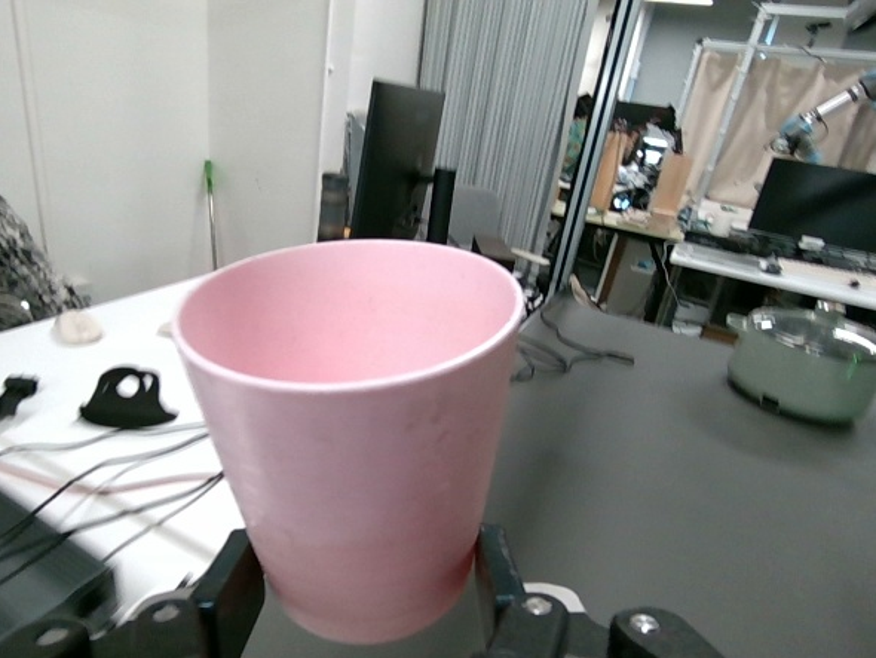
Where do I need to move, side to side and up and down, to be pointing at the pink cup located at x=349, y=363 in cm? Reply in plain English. Move 0.5 centimeters left and 6.2 centimeters up.
